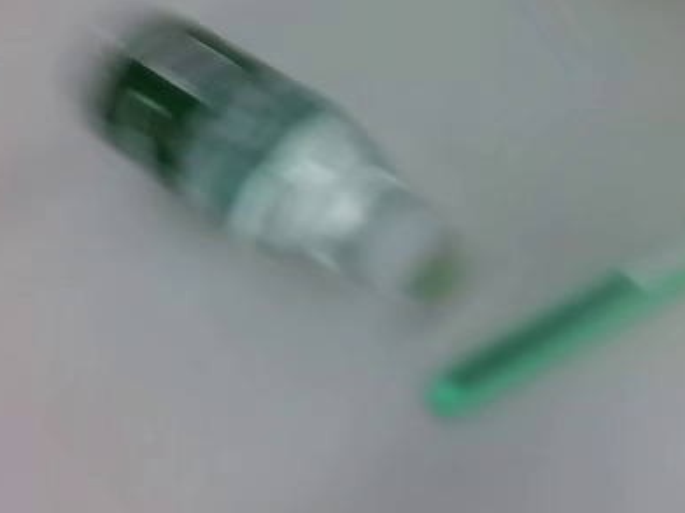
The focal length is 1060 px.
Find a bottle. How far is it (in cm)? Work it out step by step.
Position in the image: (237, 137)
Opposite edges: (111, 54), (444, 276)
Span in the image = sqrt((444 - 111)^2 + (276 - 54)^2) = 400 px
Real span: about 14.4 cm
Depth = focal length * real span / span in the image = 1060 * 14.4 / 400 = 38.2 cm
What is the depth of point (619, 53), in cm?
41.1
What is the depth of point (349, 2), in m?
0.46
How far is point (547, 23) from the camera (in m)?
0.43
